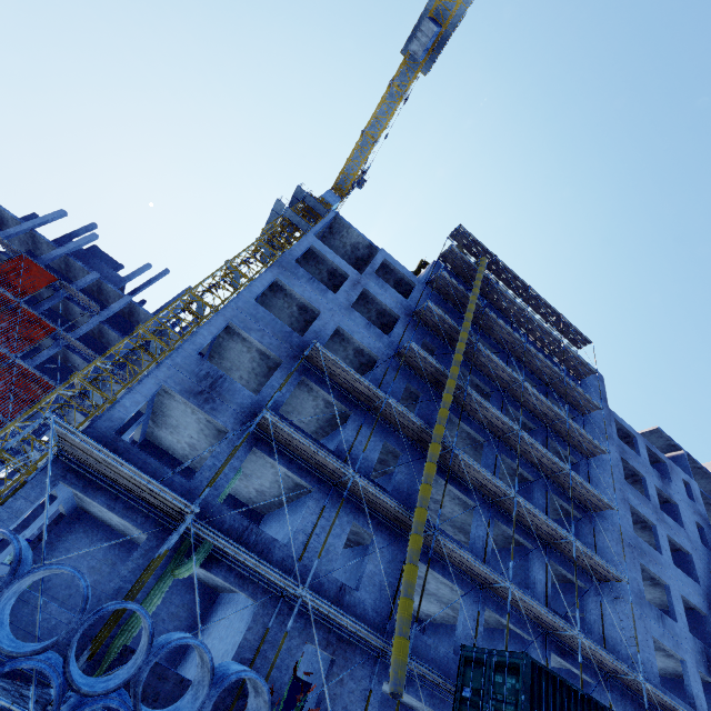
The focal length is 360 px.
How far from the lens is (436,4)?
3216 cm

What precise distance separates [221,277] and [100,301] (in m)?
20.9

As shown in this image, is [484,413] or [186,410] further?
[484,413]

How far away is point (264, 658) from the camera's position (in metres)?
10.6

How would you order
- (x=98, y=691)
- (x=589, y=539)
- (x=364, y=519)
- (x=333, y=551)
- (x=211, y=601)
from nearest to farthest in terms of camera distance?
(x=98, y=691), (x=333, y=551), (x=364, y=519), (x=211, y=601), (x=589, y=539)

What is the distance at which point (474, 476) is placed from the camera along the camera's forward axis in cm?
1728

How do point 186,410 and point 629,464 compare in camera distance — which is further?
point 629,464

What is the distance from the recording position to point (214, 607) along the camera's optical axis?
16406mm

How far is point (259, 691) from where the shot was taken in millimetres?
6820

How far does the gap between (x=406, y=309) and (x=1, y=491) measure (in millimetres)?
23210

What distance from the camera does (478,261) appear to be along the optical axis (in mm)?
26641

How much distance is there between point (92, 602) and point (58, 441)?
1010 centimetres

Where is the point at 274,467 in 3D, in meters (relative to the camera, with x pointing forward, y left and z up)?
(15.10, 3.42, -4.74)

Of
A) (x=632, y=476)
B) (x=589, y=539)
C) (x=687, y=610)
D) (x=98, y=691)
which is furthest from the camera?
(x=632, y=476)

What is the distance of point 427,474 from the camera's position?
45.5ft

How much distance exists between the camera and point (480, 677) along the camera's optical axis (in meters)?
9.98

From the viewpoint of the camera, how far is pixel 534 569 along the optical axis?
1766cm

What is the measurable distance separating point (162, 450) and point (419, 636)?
14.9 metres

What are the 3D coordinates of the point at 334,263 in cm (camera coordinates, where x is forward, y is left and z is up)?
(2131, 123, 549)

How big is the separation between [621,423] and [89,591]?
121 feet

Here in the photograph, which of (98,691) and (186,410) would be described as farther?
(186,410)

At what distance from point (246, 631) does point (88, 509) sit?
9537 mm

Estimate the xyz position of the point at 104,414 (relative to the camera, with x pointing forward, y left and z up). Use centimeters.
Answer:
(1147, 808, -192)
